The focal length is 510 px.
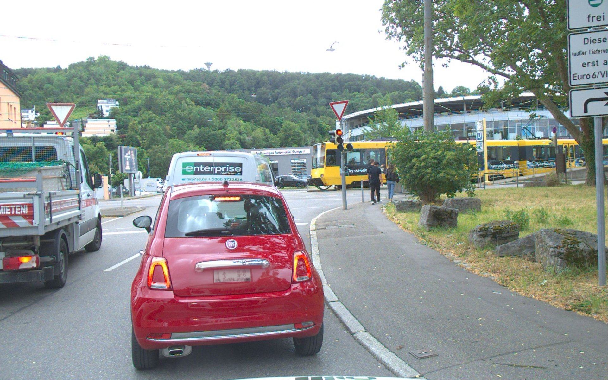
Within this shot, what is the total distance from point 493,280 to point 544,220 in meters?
5.95

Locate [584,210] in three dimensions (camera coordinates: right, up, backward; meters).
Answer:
(7.13, -0.58, -13.23)

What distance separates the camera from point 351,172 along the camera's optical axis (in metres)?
37.4

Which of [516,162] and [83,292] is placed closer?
[83,292]

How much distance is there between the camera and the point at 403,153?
1849 cm

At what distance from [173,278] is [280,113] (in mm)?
33035

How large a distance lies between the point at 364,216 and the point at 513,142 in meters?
32.1

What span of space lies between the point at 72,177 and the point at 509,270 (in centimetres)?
717

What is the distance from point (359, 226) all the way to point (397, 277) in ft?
19.7

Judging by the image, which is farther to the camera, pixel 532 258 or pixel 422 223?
pixel 422 223

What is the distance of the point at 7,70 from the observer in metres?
52.4

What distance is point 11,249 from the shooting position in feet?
21.2

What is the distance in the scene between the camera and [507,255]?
7.99 meters

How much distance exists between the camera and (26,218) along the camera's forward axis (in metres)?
6.14

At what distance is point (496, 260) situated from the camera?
7.94m

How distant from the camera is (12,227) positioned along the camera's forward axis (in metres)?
6.07

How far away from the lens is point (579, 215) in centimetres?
1240

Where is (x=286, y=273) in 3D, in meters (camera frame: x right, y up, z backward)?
(-0.19, -0.67, -4.14)

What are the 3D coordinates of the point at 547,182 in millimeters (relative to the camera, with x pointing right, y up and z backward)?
(12655, 238, -27184)

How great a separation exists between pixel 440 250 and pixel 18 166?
23.5 feet

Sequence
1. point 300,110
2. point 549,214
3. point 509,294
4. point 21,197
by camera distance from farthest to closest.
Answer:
point 300,110, point 549,214, point 21,197, point 509,294

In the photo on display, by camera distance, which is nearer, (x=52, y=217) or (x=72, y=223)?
(x=52, y=217)

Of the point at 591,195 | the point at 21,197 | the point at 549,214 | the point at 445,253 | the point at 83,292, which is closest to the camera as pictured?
the point at 83,292
